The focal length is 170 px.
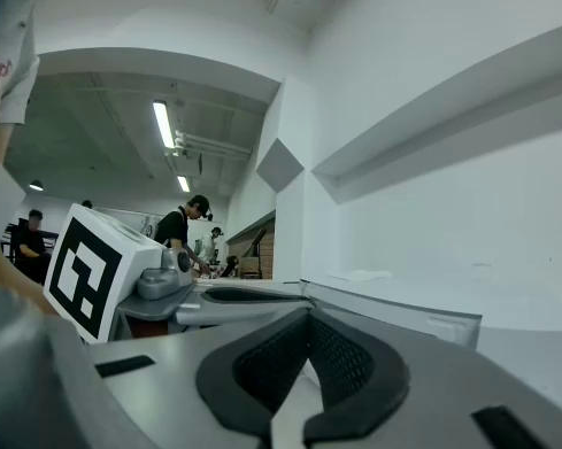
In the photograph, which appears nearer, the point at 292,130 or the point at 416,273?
the point at 416,273

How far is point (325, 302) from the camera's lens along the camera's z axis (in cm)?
33.1

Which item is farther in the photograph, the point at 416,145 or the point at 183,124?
the point at 183,124

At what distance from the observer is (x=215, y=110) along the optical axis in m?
2.542

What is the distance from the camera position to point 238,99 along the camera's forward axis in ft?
7.302

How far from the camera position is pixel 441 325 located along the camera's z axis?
11.7 cm

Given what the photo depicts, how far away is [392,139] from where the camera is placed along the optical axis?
0.499 meters

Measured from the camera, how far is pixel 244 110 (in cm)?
240.2

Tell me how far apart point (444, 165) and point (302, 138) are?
65.7 cm

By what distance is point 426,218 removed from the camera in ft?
1.341

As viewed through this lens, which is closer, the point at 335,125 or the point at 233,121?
the point at 335,125

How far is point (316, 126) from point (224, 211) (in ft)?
18.032

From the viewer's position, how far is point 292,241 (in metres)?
0.851

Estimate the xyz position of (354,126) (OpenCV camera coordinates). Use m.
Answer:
(0.254, -0.358, 0.539)

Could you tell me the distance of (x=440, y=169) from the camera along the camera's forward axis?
0.370m

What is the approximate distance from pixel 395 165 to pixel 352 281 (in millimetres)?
474

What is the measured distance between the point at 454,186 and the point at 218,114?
3.249 m

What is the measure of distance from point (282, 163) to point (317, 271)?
22.98 inches

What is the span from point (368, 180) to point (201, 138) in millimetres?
2992

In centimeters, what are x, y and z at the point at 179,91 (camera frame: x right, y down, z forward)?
(-153.9, -188.5, 203.9)

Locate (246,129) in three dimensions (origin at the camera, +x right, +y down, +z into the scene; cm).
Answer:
(-64.0, -164.3, 282.9)

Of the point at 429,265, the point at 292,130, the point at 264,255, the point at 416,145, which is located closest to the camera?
the point at 429,265

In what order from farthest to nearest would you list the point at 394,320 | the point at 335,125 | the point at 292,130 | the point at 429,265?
1. the point at 292,130
2. the point at 335,125
3. the point at 429,265
4. the point at 394,320
